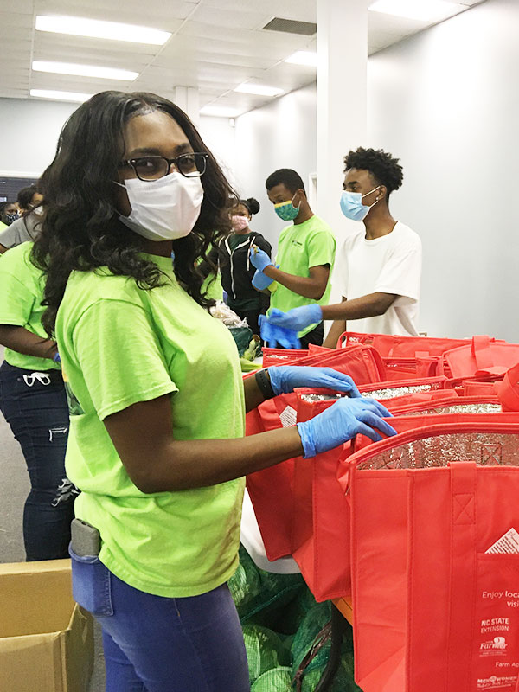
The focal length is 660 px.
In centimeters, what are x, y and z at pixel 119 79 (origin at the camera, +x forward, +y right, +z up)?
(816, -173, 330)

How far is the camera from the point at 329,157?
4762mm

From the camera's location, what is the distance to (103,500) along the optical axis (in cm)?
101

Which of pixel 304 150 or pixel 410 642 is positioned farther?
pixel 304 150

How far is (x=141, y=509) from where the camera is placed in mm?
976

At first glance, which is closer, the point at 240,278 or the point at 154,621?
the point at 154,621

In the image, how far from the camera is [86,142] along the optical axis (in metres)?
0.98

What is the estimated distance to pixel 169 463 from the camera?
3.04ft

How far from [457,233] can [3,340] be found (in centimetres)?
451

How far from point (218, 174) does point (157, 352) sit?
0.41 meters

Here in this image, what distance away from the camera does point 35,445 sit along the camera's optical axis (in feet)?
6.84

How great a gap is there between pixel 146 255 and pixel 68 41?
21.1 feet

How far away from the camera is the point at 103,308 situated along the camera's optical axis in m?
0.89

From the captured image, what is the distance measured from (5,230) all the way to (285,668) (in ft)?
11.5

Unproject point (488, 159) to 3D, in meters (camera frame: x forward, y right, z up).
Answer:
(5.29, 1.83, 1.49)

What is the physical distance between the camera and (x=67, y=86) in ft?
28.6

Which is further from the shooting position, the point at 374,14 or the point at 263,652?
the point at 374,14

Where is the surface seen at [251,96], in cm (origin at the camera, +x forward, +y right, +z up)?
(923, -11, 349)

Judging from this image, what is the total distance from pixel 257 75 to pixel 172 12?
247 centimetres

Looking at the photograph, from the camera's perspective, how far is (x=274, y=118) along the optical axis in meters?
9.48

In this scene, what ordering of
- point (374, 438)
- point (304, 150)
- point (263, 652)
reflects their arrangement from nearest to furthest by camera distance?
point (374, 438), point (263, 652), point (304, 150)

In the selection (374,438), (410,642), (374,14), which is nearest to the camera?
(410,642)

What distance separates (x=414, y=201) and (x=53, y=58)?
4.25 m
